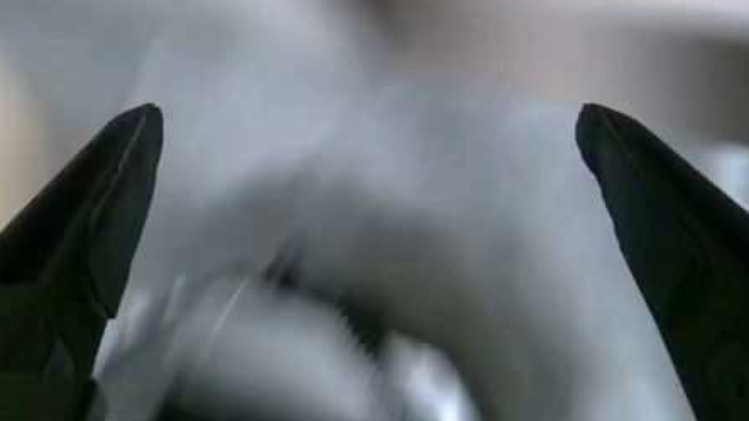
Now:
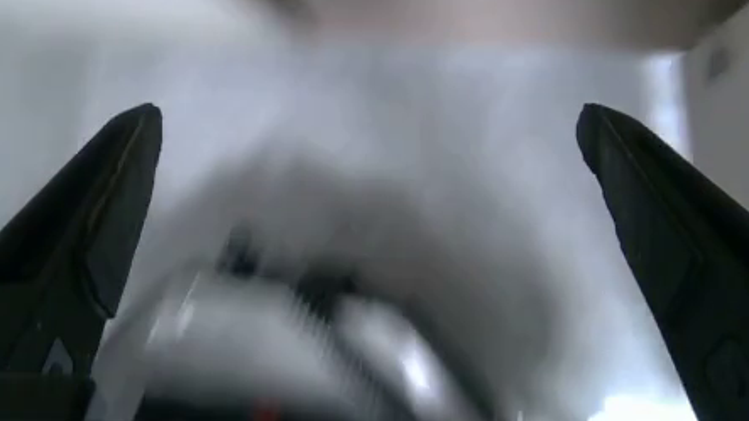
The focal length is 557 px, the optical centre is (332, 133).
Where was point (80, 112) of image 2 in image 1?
[125, 97]
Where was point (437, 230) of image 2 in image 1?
[472, 274]
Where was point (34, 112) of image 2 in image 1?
[84, 91]
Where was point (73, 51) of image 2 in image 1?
[130, 36]
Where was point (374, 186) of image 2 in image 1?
[415, 220]
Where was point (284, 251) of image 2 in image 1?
[314, 269]
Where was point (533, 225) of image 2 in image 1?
[571, 285]
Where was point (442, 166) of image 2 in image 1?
[487, 211]
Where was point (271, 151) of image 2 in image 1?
[315, 167]
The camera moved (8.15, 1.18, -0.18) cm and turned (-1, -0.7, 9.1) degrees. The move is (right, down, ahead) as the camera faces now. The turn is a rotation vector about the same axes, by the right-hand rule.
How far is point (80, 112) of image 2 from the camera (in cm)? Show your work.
Match in image 1: (125, 97)
Lens distortion: small
Without the rotation = (125, 97) rotated by (1, 0.7, -9.1) degrees = (129, 120)
Shift in x = 129 - 80 = 49 px
Pixels from centre = 129 - 332 = -203 px
Depth = (focal length * move right - pixels from centre * move ahead) / shift = (557 * 8.15 - (-203) * (-0.18)) / 49 = (4539.55 - 36.54) / 49 = 4503.01 / 49 = 91.9 cm
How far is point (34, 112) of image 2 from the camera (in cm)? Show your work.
Match in image 1: (84, 91)
Lens distortion: small
Without the rotation = (84, 91) rotated by (1, 0.7, -9.1) degrees = (88, 121)
Shift in x = 88 - 34 = 54 px
Pixels from centre = 88 - 332 = -244 px
Depth = (focal length * move right - pixels from centre * move ahead) / shift = (557 * 8.15 - (-244) * (-0.18)) / 54 = (4539.55 - 43.92) / 54 = 4495.63 / 54 = 83.3 cm
